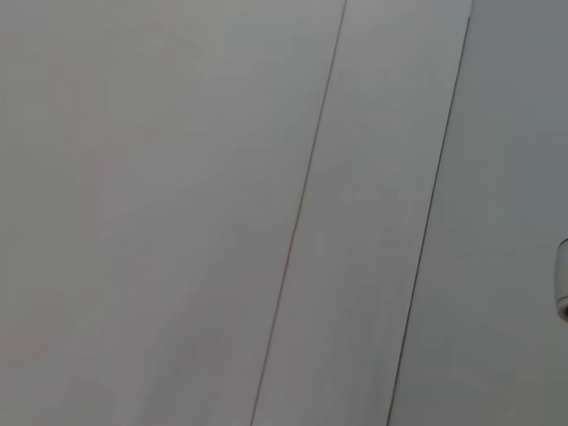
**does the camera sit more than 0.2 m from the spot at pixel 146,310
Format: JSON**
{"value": true}

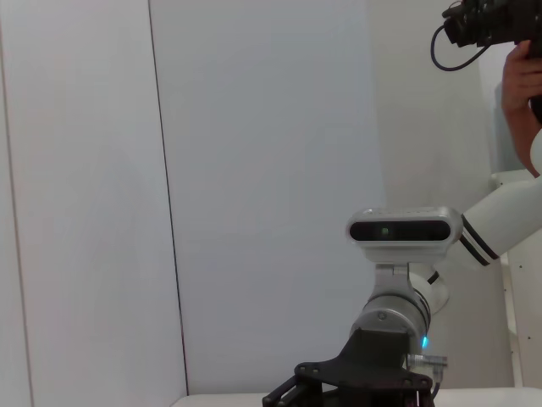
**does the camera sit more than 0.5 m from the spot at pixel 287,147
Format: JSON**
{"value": true}

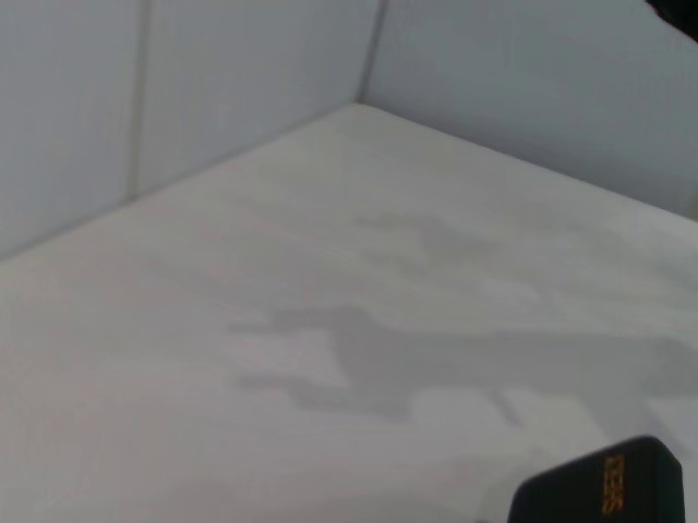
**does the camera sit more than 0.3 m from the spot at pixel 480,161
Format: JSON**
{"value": true}

